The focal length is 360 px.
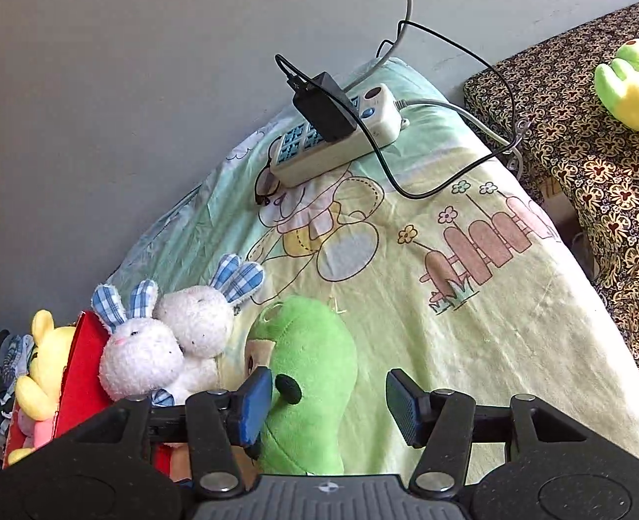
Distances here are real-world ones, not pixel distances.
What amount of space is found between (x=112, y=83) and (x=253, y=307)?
50.0cm

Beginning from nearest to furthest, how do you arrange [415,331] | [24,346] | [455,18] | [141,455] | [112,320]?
[141,455], [415,331], [112,320], [455,18], [24,346]

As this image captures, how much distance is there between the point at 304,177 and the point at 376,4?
349 millimetres

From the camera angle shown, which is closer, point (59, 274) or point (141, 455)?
point (141, 455)

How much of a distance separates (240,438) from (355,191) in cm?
32.1

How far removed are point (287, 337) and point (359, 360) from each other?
78 mm

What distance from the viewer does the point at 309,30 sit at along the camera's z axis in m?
0.530

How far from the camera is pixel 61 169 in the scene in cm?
61.7

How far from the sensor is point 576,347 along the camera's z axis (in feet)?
0.565

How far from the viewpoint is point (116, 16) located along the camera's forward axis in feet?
1.464

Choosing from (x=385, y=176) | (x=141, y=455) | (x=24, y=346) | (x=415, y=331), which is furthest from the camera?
(x=24, y=346)

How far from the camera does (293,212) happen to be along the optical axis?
430 mm

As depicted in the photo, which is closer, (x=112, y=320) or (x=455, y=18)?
(x=112, y=320)

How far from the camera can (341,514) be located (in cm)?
4.7

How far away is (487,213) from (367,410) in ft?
0.566

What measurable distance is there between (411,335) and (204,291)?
8.49 inches

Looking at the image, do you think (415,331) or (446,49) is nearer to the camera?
(415,331)

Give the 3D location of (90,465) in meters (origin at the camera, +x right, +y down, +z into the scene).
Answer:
(-0.043, 0.037, 0.051)

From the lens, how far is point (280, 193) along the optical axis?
1.575ft

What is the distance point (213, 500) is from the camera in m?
0.050

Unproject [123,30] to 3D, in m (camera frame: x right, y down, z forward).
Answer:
(-0.330, -0.391, 0.468)

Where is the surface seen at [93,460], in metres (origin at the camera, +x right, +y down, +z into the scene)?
(-0.044, 0.037, 0.053)

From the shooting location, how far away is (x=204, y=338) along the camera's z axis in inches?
13.02
